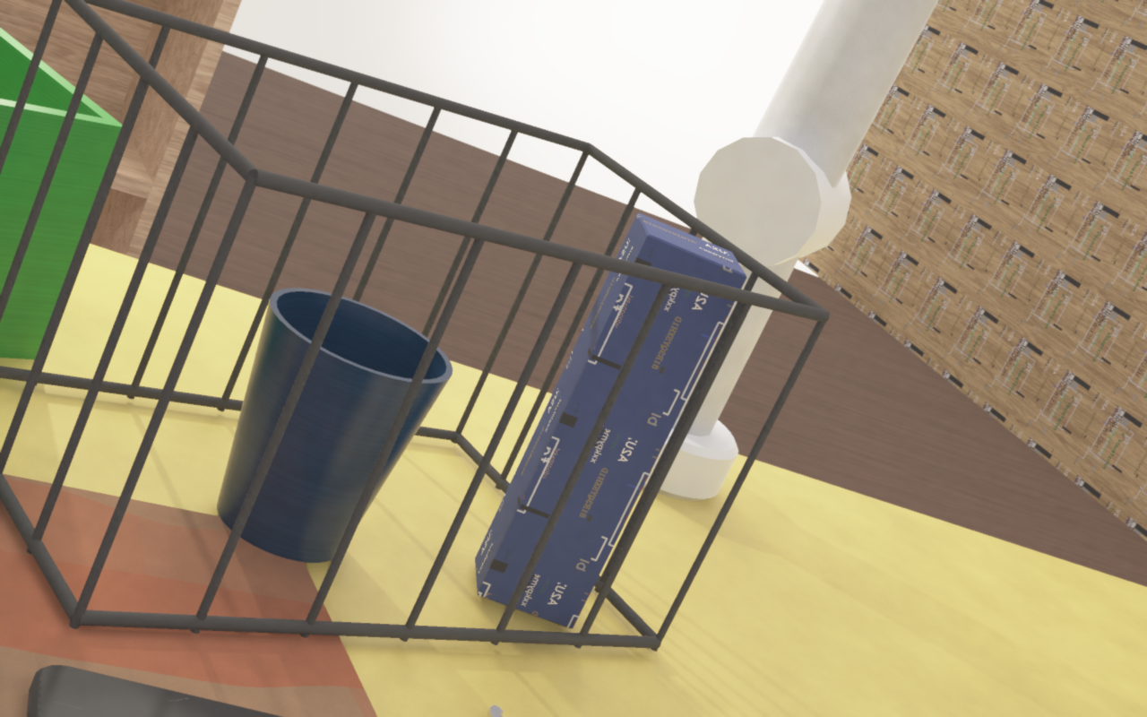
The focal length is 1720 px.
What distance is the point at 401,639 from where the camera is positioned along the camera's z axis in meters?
0.702

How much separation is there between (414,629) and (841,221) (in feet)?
1.410

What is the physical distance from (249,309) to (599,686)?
35.9 cm

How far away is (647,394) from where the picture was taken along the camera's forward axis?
0.745 meters

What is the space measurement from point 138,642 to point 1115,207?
15.014 feet

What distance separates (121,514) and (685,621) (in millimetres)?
342

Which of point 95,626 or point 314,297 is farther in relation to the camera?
point 314,297

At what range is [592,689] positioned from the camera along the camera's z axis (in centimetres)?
74.0

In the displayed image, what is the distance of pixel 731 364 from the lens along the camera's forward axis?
3.296 ft

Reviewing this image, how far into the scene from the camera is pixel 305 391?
0.692 meters

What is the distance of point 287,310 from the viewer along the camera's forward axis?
2.417ft

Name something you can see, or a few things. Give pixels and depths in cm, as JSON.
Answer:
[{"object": "cup", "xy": [323, 420], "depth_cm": 69.5}]

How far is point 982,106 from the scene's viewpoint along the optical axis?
540.9 centimetres

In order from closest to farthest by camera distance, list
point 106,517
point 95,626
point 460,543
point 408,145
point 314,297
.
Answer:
point 95,626 → point 106,517 → point 314,297 → point 460,543 → point 408,145

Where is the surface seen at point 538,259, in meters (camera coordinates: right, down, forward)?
(-0.019, -0.052, 0.900)

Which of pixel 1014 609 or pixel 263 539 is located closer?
pixel 263 539

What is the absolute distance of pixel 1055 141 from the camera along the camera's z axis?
5101 mm

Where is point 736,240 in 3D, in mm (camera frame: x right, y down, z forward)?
(92, -67, 968)
